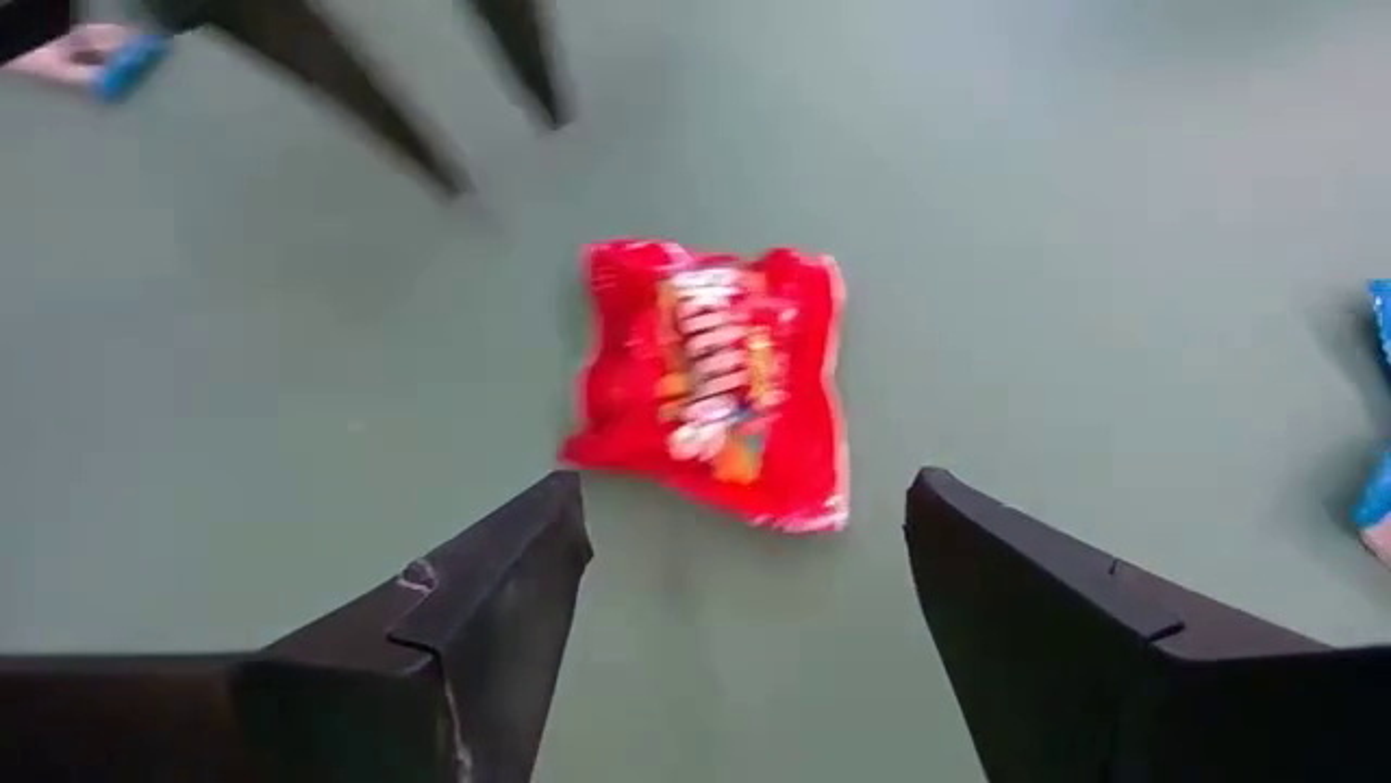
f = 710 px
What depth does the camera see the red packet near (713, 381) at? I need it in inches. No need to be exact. Around 7 inches
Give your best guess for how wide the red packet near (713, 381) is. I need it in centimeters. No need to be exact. Around 6 centimeters
